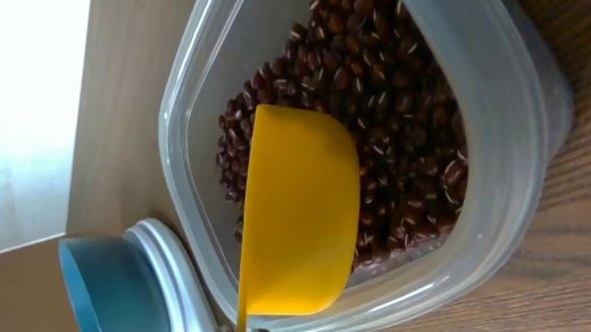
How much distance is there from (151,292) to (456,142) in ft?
1.091

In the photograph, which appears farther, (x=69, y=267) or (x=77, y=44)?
(x=77, y=44)

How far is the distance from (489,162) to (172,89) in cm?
13.2

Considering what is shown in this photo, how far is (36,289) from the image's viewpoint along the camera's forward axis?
3.464 ft

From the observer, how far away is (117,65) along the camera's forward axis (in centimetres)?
46.6

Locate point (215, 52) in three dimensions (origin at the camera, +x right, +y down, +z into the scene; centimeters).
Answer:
(-3.1, -4.3, 16.5)

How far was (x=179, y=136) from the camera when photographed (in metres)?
0.199

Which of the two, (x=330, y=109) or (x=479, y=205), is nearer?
(x=479, y=205)

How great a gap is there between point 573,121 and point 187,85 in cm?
13.4

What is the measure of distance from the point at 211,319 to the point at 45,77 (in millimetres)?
417

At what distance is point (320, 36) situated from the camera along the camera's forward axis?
154 millimetres

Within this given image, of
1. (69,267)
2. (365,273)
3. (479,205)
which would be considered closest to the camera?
(479,205)

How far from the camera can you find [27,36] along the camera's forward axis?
1.608 feet

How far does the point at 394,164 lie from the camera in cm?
14.1

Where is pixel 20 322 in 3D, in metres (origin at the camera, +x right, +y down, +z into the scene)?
(-0.704, 0.400, 1.006)

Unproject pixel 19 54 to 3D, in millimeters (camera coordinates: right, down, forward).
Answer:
(-345, -140, 509)

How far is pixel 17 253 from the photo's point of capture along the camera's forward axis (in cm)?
107.7

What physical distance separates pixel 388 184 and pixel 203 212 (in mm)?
98

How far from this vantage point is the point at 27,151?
706mm

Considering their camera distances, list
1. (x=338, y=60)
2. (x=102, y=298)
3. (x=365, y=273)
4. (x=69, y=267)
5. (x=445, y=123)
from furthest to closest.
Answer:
(x=69, y=267), (x=102, y=298), (x=365, y=273), (x=338, y=60), (x=445, y=123)

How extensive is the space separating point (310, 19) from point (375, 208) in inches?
2.78

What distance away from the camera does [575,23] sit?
13.4 cm

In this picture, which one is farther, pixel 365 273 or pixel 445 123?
pixel 365 273
